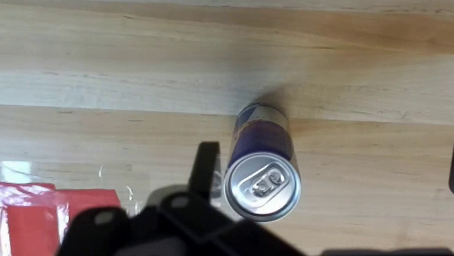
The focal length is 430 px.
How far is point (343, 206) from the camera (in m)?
0.435
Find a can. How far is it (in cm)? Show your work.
Position in the image: (262, 177)
Edge pixels: (229, 155), (297, 169)
Apparent size = √((297 − 229)² + (169 − 155)²) = 69 px
Real size ≈ 4.7 cm
Depth = focal length × real size / apparent size = 430 × 4.7 / 69 = 29.3 cm
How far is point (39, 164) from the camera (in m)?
0.430
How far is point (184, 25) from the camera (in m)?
0.392
